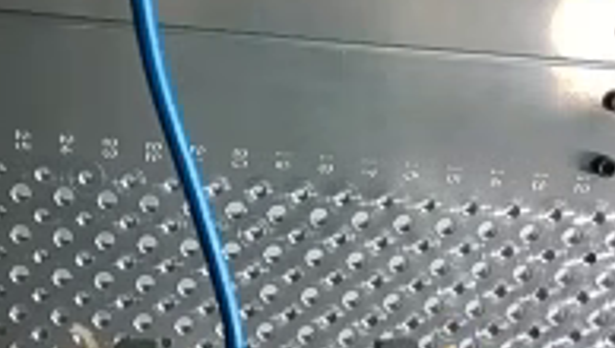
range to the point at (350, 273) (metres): 0.456
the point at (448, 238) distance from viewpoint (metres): 0.455
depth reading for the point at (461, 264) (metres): 0.459
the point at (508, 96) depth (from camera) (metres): 0.442
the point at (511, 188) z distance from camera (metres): 0.452
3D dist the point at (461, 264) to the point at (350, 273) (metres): 0.053
